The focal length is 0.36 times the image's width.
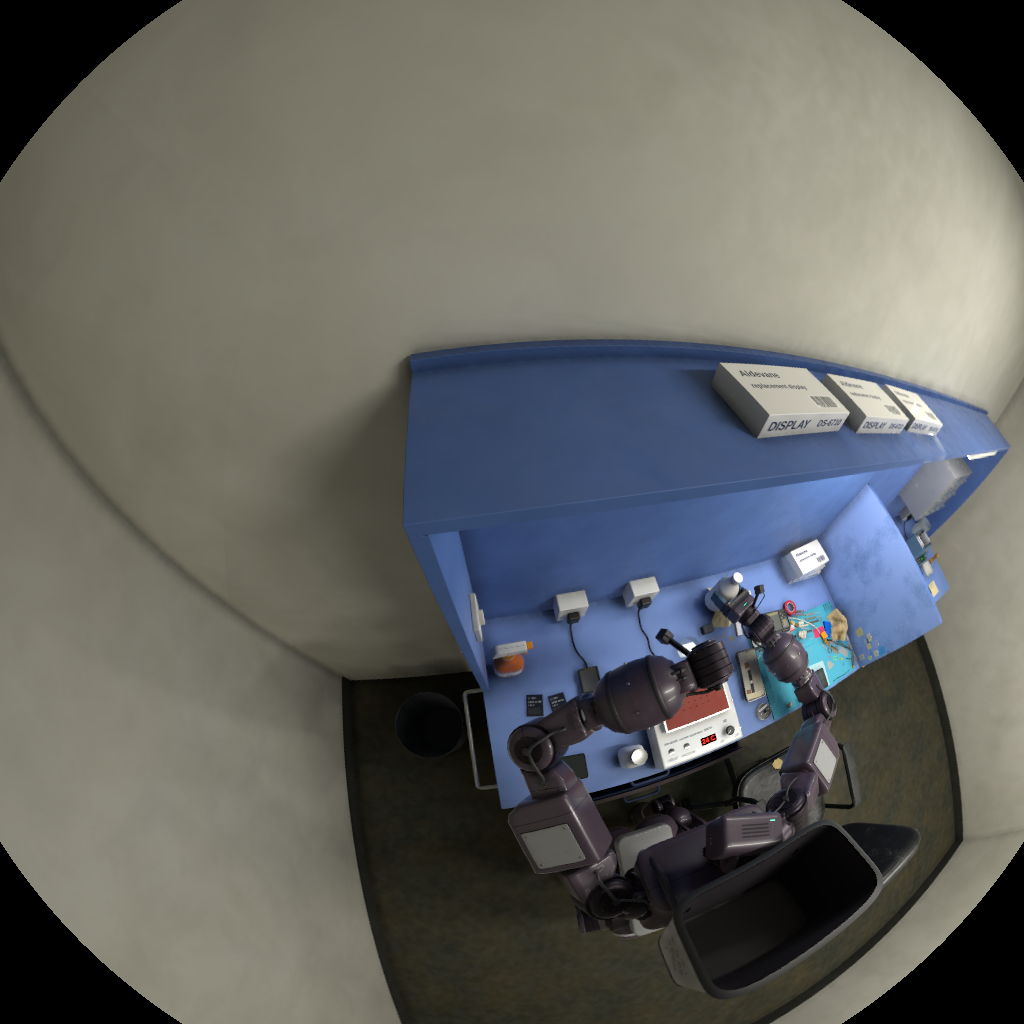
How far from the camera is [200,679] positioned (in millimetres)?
641

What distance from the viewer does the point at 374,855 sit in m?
1.090

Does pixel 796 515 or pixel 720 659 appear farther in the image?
pixel 796 515

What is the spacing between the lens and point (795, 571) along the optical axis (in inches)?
41.03

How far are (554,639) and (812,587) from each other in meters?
1.056

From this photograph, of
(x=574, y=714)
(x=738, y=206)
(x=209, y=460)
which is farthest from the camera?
(x=574, y=714)

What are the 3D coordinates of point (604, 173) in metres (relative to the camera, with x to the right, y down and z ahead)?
(0.094, -0.344, 0.252)

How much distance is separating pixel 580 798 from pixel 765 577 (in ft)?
3.432

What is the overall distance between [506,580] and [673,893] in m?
0.798

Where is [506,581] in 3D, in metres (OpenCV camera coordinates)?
(-0.013, 0.168, 0.877)

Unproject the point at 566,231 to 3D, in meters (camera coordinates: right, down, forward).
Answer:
(0.058, -0.296, 0.306)

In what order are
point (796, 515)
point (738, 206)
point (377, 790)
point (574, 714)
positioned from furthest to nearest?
point (377, 790)
point (796, 515)
point (574, 714)
point (738, 206)

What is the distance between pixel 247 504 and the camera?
1.783 ft

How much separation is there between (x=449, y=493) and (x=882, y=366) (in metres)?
0.950

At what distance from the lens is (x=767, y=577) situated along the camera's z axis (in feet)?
3.671

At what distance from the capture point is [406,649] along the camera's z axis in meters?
1.281

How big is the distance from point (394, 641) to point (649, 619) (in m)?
0.860

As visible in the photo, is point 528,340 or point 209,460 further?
point 209,460

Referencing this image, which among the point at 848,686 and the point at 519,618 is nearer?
the point at 519,618

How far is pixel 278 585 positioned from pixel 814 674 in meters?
1.518

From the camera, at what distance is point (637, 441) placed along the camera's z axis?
329 mm

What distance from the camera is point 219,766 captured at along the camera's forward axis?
58.1 centimetres

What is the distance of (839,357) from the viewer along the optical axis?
458 millimetres
